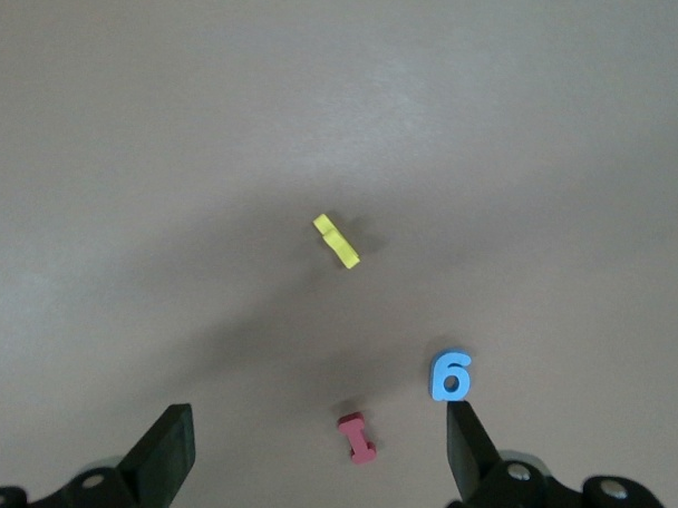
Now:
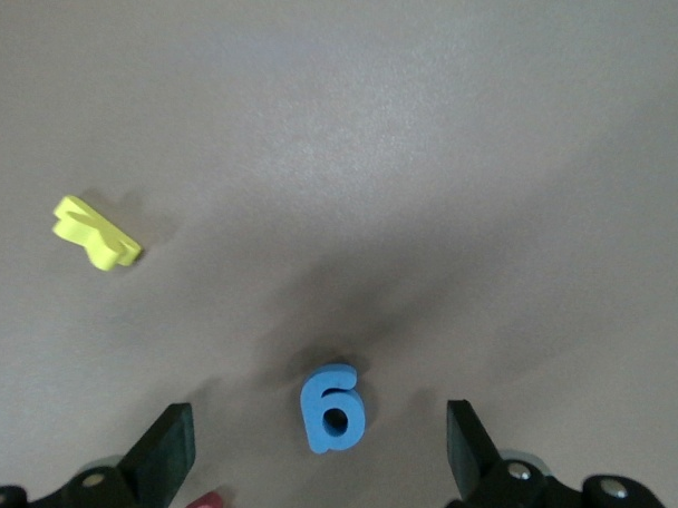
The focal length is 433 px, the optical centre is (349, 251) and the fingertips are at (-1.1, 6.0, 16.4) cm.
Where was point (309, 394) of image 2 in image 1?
[440, 365]
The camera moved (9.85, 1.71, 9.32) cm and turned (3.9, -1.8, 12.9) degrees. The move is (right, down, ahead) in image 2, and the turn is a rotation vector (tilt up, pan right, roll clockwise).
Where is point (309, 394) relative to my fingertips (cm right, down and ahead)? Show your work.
In image 1: (440, 365)
Lens distortion: small
With the camera's turn undone = (440, 365) rotated by (-3.9, 1.8, -12.9) degrees = (483, 372)
Shift in x = 483 − 309 = 174 px
Pixels from centre = 483 − 349 = 134 px
Depth = (focal length × move right − pixels from centre × move ahead) ÷ shift = (433 × 9.85 − 134 × 9.32) ÷ 174 = (4265.05 − 1248.88) ÷ 174 = 3016.17 ÷ 174 = 17.3 cm
Right of the camera = (x − centre x) × depth ÷ focal length = (309 − 349) × 17.3 ÷ 433 = -1.6 cm
Down from the camera = (y − centre y) × depth ÷ focal length = (394 − 251) × 17.3 ÷ 433 = 5.7 cm
Offset = (right, down, depth) − fingertips = (-1.6, 5.7, 17.3) − (-1.1, 6.0, 16.4) = (-0.5, -0.3, 0.9) cm
Between the fingers? maybe
